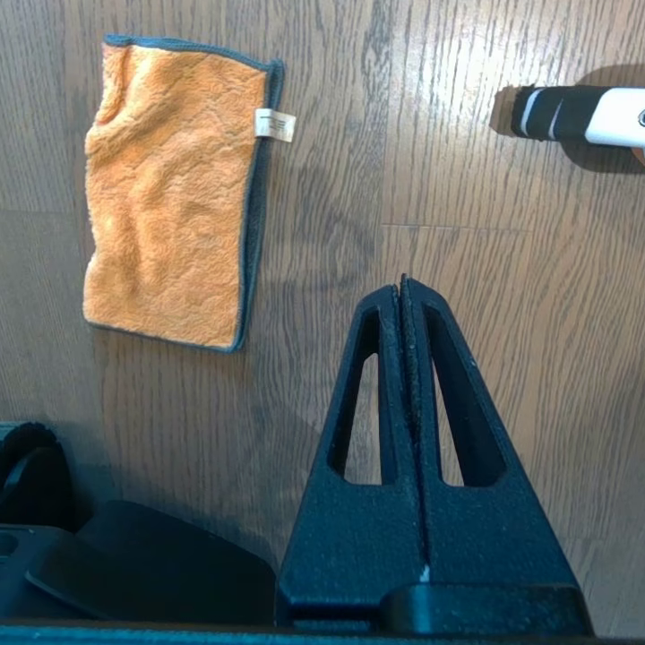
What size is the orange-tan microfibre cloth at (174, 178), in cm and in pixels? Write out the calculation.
Actual size ≈ 23.6 cm
Endpoints: (154, 336), (192, 43)
Size in pixels = √((192 - 154)² + (336 - 43)²) = 295 px
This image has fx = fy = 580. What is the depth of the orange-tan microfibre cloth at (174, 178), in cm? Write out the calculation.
Depth = focal length · actual size / size in pixels = 580 · 23.6 / 295 = 46.4 cm
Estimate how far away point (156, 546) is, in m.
0.51
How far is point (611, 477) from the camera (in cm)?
55.8
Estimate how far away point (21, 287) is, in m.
0.50
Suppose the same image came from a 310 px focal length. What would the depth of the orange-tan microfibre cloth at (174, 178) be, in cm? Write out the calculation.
Depth = focal length · actual size / size in pixels = 310 · 23.6 / 295 = 24.8 cm
